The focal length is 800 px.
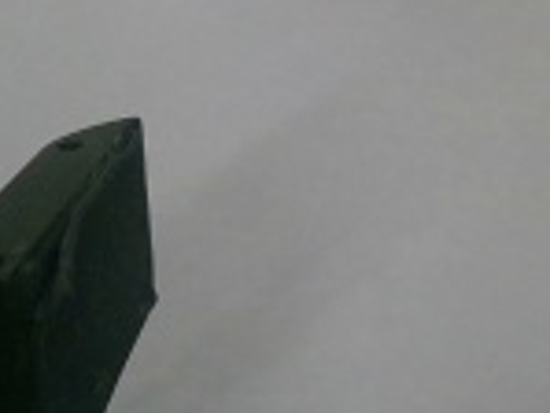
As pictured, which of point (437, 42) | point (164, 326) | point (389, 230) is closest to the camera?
point (164, 326)

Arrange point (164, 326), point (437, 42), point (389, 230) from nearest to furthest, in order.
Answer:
point (164, 326)
point (389, 230)
point (437, 42)

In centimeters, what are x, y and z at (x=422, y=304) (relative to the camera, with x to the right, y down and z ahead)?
(3.3, 2.2, 17.7)

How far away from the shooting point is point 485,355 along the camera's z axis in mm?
176

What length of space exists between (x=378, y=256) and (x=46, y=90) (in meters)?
0.08

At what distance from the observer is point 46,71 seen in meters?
0.18

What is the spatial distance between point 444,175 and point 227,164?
0.177ft

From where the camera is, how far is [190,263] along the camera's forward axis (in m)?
0.17

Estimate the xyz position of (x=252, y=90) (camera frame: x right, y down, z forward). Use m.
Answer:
(-0.005, -0.028, 0.191)

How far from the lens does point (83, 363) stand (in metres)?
0.08

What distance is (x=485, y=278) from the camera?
0.18 m

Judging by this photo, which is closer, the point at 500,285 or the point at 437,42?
the point at 500,285

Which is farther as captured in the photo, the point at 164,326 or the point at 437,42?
the point at 437,42

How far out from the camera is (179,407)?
0.15 m

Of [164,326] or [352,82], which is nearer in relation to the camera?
[164,326]

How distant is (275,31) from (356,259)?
6.3cm

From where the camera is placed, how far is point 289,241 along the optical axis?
17.6 cm

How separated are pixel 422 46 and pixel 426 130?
0.088ft

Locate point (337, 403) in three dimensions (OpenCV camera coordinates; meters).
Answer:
(0.013, 0.039, 0.163)

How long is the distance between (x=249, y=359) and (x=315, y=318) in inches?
0.67

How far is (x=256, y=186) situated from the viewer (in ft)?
0.59

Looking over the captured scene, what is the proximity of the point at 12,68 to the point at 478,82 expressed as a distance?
11.6 centimetres

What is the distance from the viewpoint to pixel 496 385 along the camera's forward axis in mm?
173
